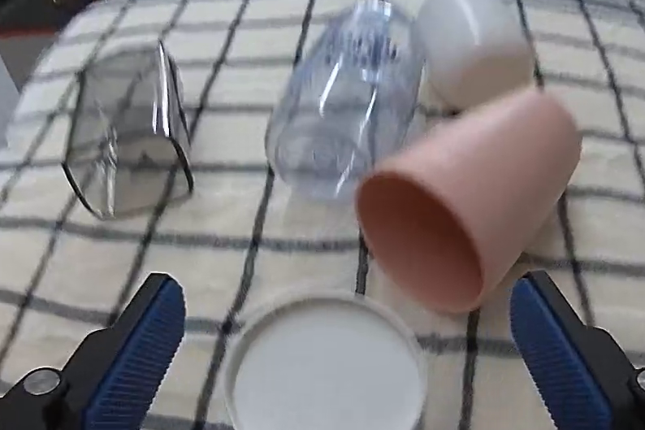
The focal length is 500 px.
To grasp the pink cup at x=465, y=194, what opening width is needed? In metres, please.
Maybe 0.070 m.

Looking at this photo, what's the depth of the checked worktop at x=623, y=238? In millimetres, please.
It's 250 mm away.

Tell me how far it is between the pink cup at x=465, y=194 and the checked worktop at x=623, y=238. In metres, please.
~0.130 m

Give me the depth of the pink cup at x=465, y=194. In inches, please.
Estimated at 7.5 in.

